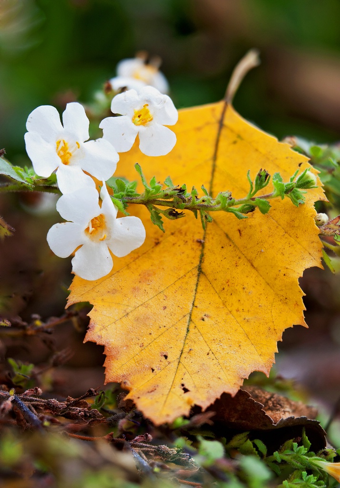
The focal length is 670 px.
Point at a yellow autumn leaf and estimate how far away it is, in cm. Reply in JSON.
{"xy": [205, 275], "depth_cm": 13.5}
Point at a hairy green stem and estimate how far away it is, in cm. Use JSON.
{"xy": [191, 203], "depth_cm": 12.8}
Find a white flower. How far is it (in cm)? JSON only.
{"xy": [93, 232], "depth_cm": 12.8}
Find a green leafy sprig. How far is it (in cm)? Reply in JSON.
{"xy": [205, 201], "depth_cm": 13.0}
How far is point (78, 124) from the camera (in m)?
0.129
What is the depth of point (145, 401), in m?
0.117
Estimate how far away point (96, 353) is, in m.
0.183
